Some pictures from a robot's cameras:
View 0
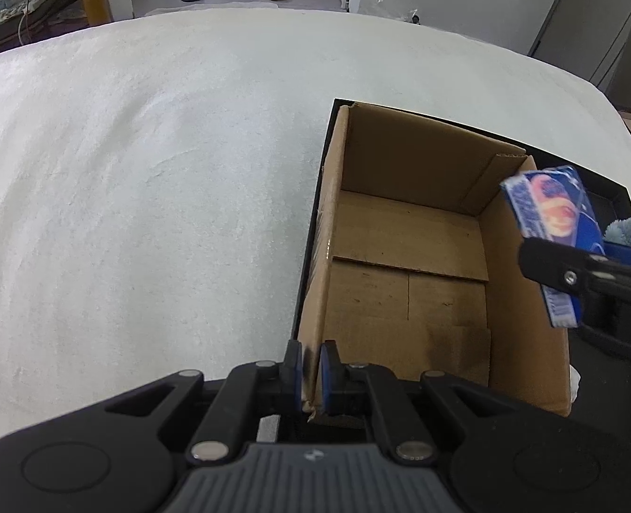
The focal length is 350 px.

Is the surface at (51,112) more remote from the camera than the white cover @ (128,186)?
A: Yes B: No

A

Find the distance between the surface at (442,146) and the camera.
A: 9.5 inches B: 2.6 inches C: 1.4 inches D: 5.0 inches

A

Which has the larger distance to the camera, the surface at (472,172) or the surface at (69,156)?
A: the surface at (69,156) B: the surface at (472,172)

A

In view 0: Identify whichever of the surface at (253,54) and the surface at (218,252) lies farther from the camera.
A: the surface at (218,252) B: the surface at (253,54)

B

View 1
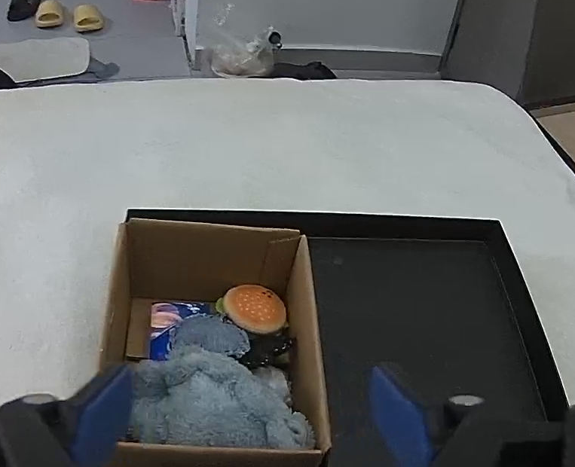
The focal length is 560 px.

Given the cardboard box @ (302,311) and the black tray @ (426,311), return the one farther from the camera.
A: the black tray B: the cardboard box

A

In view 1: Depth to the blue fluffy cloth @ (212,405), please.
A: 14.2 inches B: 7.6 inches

A

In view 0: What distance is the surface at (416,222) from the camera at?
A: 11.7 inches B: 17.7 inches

A

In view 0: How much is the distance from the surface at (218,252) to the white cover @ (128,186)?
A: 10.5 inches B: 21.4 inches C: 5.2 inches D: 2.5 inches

C

